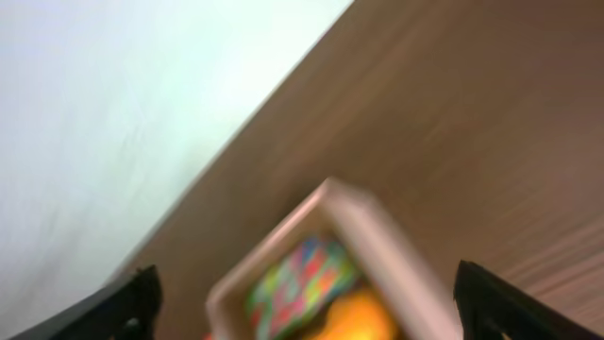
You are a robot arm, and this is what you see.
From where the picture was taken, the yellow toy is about 11.2 inches away.
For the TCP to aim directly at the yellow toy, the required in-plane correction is 2.2 inches to the right and 6.9 inches down.
